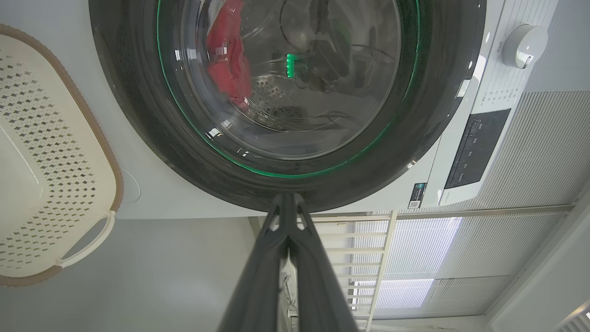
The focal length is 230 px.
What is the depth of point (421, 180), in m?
0.398
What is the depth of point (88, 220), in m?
0.390
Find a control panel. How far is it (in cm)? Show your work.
Location: (474, 148)
Endpoints: (460, 186), (490, 111)
Size in pixels = sqrt((490 - 460)^2 + (186 - 111)^2) = 81 px
Real size: about 13.1 cm
Depth = focal length * real size / size in pixels = 230 * 13.1 / 81 = 37.2 cm
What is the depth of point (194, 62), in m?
0.352
